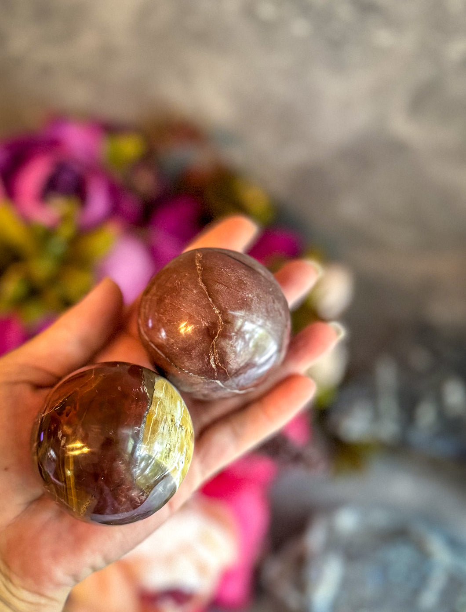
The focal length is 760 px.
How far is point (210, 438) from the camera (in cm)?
30.0
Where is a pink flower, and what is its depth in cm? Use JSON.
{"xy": [247, 518], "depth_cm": 41.2}
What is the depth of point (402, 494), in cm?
46.1
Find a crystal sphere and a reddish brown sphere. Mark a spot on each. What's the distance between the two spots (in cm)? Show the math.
Crystal sphere: at (113, 442), depth ~ 24.3 cm
Reddish brown sphere: at (214, 323), depth ~ 25.9 cm
Gap in the image plane ~ 5.0 cm
Depth gap = 25.9 - 24.3 = 1.6 cm
Straight-line distance = sqrt(gap in the image plane**2 + depth gap**2) = sqrt(5.0**2 + 1.6**2) = 5.2 cm
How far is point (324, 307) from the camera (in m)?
0.394
